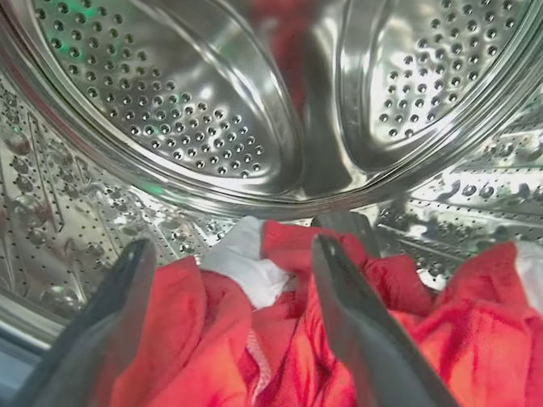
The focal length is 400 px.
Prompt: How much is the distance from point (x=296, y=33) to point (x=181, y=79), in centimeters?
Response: Looks like 11.8 cm.

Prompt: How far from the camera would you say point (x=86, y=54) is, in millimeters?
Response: Roughly 371 mm from the viewpoint.

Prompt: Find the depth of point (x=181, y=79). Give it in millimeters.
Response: 384 mm.

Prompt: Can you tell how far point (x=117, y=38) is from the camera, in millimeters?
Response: The depth is 364 mm.

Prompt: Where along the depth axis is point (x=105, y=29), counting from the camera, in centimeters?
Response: Somewhere near 36.0 cm.

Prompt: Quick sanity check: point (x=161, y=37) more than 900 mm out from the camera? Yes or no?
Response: no

